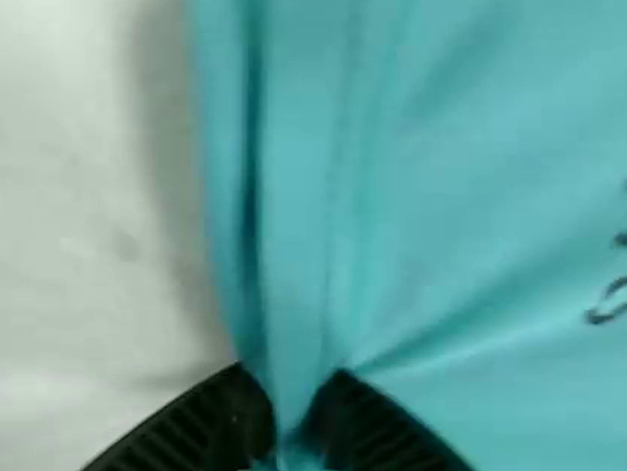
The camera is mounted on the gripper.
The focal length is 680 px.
The distance from the camera to the surface at column 274, row 155 comes out to 119 millimetres.
The surface at column 579, row 318 sits 133 millimetres from the camera.
The camera depth at the surface at column 545, row 420 is 139 millimetres.
Measured from the camera, the surface at column 109, row 199 is 124 millimetres away.
The surface at column 593, row 36 is at a depth of 121 millimetres.
